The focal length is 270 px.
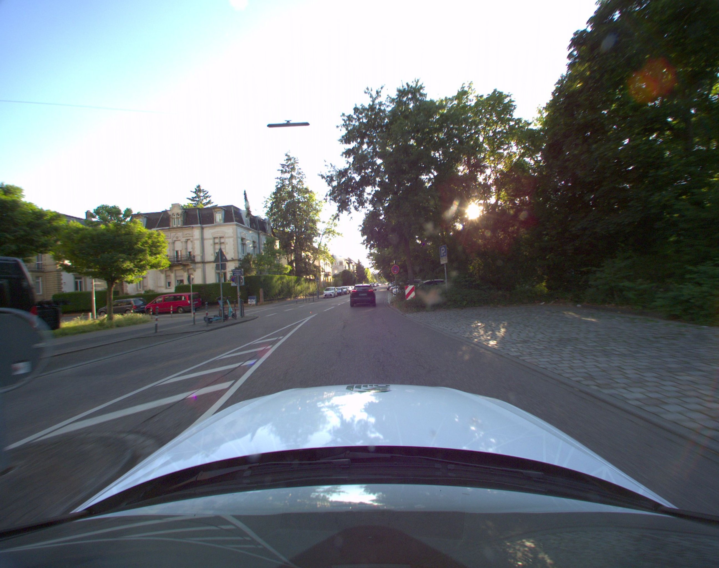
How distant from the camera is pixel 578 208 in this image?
12289mm

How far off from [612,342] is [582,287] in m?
8.84

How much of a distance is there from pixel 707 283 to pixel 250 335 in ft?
41.0

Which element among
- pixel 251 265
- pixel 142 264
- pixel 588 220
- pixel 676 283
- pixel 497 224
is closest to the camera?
pixel 676 283

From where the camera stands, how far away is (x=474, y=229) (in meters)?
14.4

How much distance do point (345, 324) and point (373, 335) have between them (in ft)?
8.32

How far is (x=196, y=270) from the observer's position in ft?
116

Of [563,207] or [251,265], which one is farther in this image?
[251,265]

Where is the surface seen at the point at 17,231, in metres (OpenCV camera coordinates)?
(-12.53, -1.81, 9.70)

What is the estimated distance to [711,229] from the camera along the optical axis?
23.7 feet

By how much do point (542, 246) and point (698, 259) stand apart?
19.4ft

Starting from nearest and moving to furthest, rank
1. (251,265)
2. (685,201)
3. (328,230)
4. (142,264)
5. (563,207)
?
1. (685,201)
2. (563,207)
3. (142,264)
4. (251,265)
5. (328,230)

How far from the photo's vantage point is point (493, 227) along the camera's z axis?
13681 millimetres

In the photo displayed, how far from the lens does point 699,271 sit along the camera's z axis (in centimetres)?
684

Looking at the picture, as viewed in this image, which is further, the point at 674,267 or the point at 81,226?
the point at 81,226

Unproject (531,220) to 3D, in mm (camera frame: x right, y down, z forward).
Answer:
(8520, -3135, 13767)

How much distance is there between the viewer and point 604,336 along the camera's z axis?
243 inches

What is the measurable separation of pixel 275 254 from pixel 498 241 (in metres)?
32.3

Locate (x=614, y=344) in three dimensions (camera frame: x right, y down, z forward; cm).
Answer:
(512, 125, 552)

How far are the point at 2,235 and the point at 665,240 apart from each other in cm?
2347

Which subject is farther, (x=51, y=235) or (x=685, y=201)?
(x=51, y=235)

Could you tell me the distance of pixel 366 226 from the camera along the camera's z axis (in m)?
14.6

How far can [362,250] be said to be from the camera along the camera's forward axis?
18.3 meters
